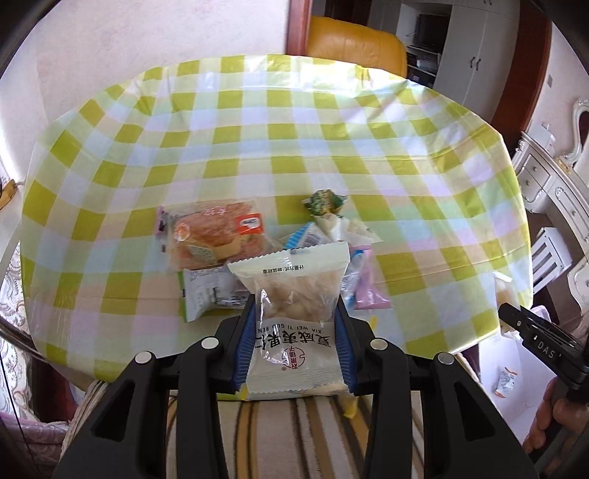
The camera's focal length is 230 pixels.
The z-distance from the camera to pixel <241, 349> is 3.0 in.
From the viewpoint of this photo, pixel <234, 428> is 5.0 in away.
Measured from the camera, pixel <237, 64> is 16.0 in away.
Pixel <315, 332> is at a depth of 3.9 in.
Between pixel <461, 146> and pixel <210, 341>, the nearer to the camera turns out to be pixel <210, 341>.
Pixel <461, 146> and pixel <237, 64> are 21.4 in apart.
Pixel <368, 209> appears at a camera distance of 12.5 in.
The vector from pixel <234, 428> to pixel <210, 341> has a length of 4.6 in.
